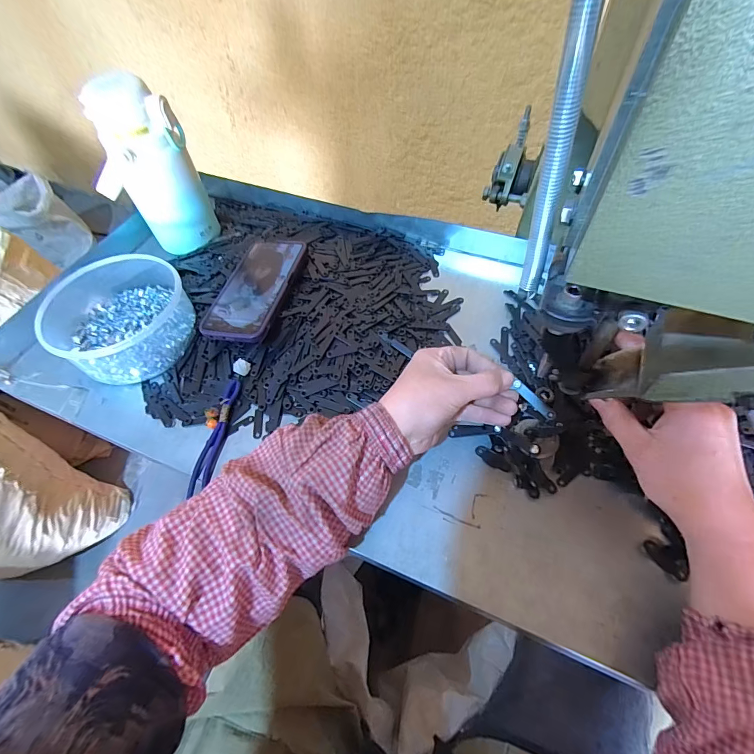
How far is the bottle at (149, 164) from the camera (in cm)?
48.6
